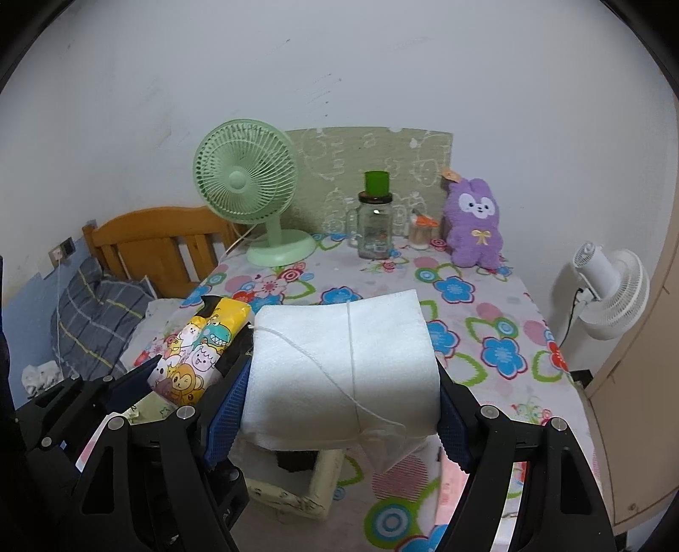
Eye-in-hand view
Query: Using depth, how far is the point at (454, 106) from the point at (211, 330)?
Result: 65.1 centimetres.
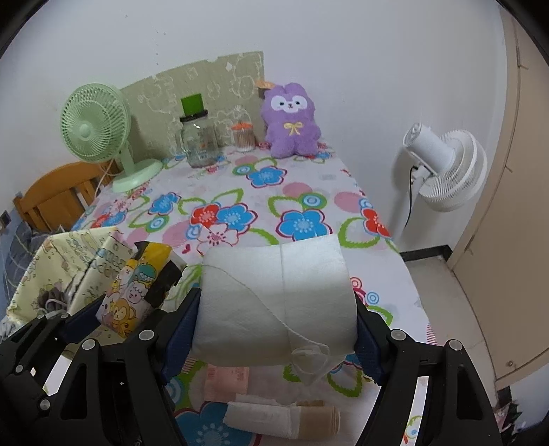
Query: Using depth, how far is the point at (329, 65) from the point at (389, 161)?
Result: 39.4 centimetres.
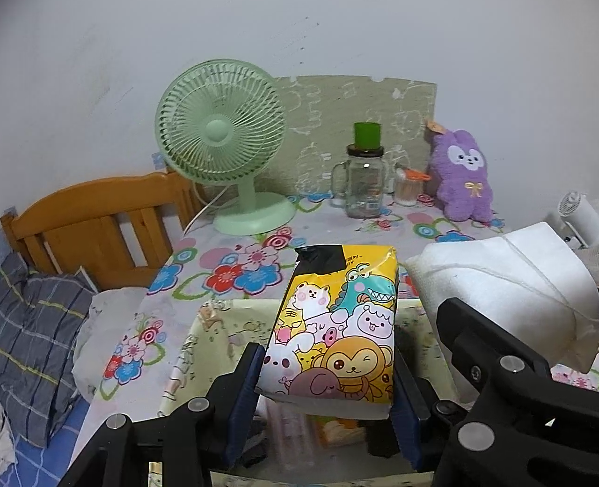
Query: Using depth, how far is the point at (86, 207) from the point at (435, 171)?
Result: 93.1 centimetres.
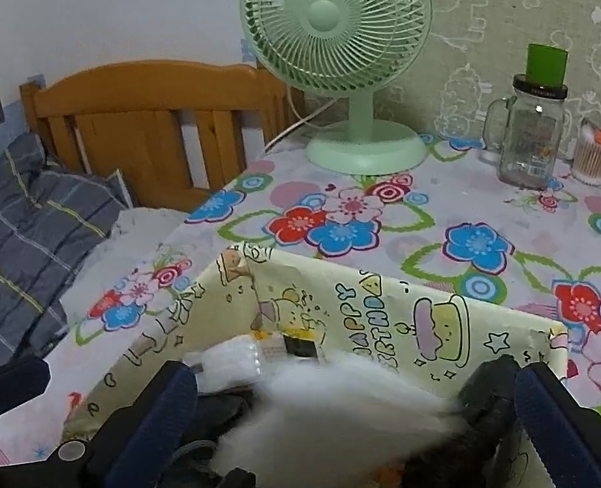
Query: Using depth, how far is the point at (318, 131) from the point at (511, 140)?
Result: 28.1 centimetres.
